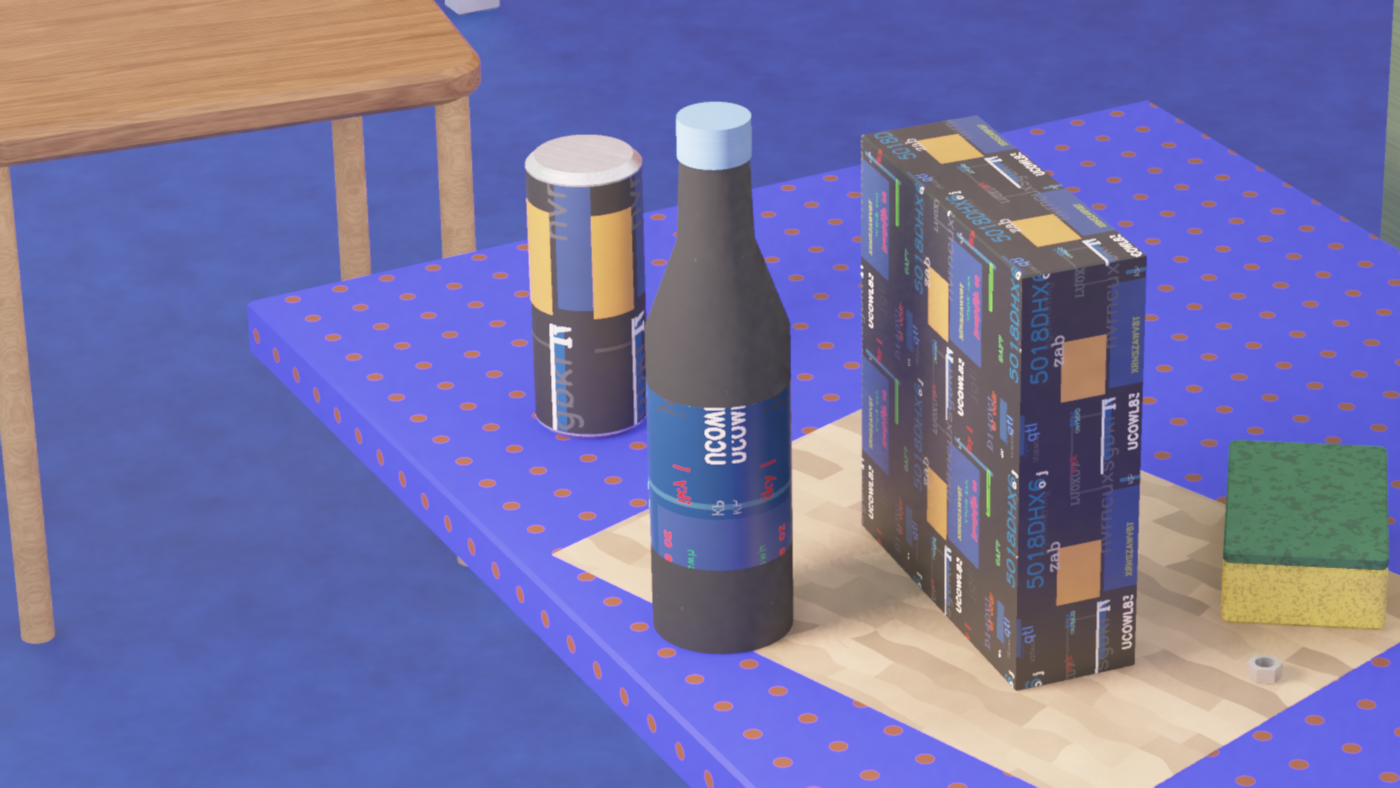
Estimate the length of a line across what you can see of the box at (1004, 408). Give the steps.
True size ≈ 22.6 cm
Opposite edges: (1004, 138), (1004, 678)
Size in pixels = 678 − 138 = 540 px
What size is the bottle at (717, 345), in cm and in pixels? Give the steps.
True size ≈ 23.6 cm
Opposite edges: (714, 102), (723, 654)
Size in pixels = √((723 − 714)² + (654 − 102)²) = 552 px
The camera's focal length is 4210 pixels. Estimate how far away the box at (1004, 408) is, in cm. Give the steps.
Distance from the camera = focal length × true size / size in pixels = 4210 × 22.6 / 540 = 176.2 cm
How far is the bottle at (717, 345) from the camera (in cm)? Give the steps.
Distance from the camera = focal length × true size / size in pixels = 4210 × 23.6 / 552 = 180.0 cm
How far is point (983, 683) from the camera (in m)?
1.739
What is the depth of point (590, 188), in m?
1.888
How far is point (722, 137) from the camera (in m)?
1.679
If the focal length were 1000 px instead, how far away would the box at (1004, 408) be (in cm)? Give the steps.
Distance from the camera = focal length × true size / size in pixels = 1000 × 22.6 / 540 = 41.9 cm
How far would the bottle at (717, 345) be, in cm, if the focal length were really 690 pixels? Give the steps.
Distance from the camera = focal length × true size / size in pixels = 690 × 23.6 / 552 = 29.5 cm
